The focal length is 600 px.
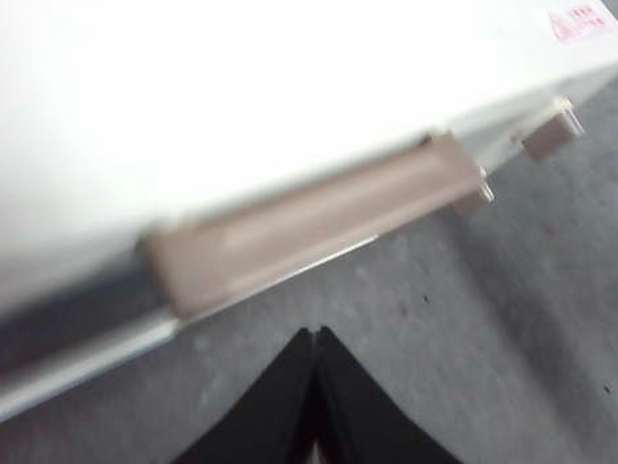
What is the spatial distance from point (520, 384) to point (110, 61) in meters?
0.382

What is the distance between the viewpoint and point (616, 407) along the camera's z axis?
474mm

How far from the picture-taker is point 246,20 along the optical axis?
0.202 metres

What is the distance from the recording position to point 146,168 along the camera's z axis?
164 mm

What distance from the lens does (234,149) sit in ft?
0.584

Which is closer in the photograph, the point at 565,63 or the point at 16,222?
the point at 16,222

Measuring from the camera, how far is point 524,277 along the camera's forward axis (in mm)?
498

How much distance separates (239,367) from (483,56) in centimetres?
22.7

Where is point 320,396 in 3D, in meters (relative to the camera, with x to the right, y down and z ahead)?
(0.002, 0.029, 0.108)

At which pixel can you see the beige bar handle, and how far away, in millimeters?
(306,225), 195 millimeters

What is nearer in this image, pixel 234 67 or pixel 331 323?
pixel 234 67

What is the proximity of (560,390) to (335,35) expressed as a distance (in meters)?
0.357

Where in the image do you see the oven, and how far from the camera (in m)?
[211,37], 0.192 m

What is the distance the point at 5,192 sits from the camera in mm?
146

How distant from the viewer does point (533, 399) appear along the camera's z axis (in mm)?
446

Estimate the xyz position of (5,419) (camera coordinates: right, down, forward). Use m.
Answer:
(-0.150, 0.093, 0.309)

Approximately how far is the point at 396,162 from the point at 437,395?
0.242 metres

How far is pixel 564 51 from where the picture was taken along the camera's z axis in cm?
27.6

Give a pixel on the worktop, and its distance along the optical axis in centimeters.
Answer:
(572,318), 49.9 centimeters

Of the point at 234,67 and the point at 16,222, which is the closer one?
the point at 16,222
